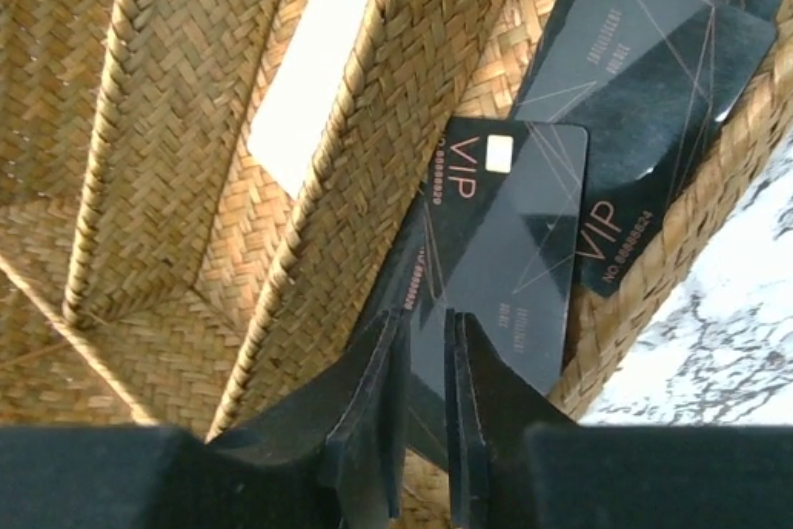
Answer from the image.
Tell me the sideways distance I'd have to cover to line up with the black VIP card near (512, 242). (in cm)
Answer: right: 2.5 cm
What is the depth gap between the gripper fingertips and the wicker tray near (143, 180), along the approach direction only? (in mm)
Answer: roughly 80 mm
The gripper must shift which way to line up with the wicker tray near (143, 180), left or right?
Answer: left
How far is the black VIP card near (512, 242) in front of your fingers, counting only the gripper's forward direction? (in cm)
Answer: roughly 4.4 cm
